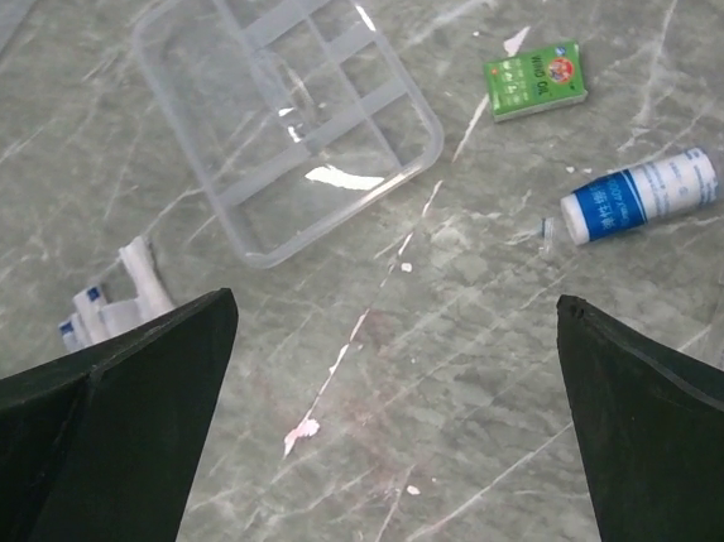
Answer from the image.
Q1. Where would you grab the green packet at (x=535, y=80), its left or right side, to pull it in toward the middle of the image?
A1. left

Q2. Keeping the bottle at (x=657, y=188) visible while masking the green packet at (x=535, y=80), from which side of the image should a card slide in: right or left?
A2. left

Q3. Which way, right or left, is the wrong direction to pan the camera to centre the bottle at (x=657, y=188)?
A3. left

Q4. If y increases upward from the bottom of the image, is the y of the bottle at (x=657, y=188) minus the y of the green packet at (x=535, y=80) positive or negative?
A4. negative

